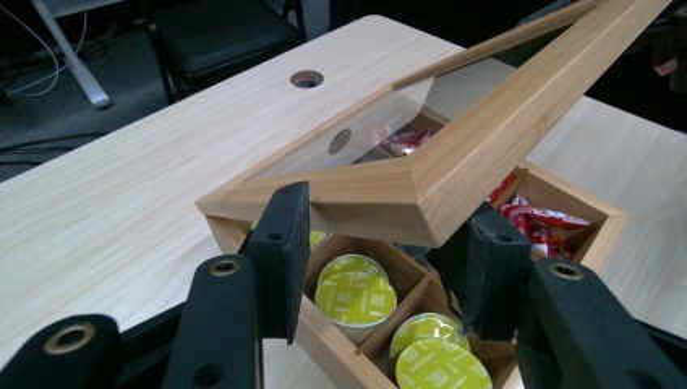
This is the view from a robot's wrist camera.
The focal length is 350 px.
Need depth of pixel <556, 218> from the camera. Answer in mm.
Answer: ~271 millimeters
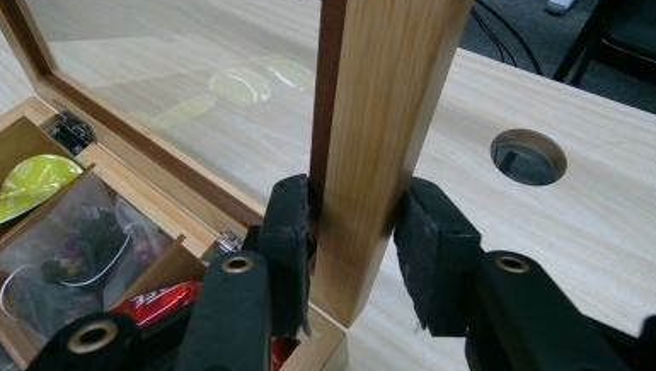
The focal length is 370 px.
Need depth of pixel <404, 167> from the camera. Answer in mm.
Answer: ~82 millimeters
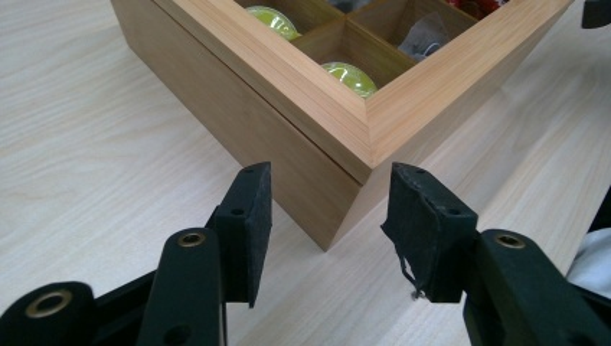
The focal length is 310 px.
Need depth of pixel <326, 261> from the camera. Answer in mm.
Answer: ~175 millimeters
